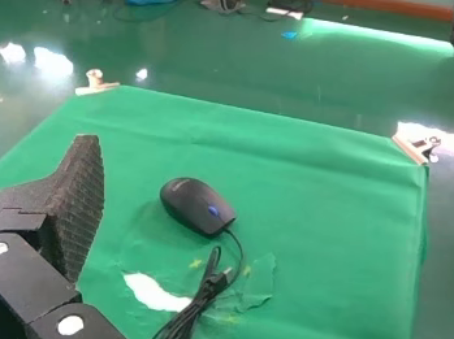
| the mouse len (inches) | 4 |
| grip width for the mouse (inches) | 2 |
